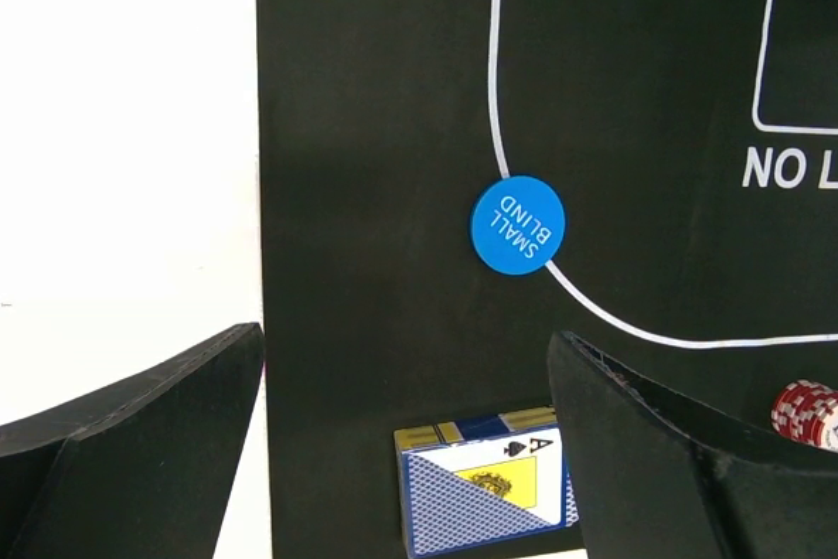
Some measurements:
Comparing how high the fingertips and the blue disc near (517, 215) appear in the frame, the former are lower.
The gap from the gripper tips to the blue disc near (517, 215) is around 15.0 cm.
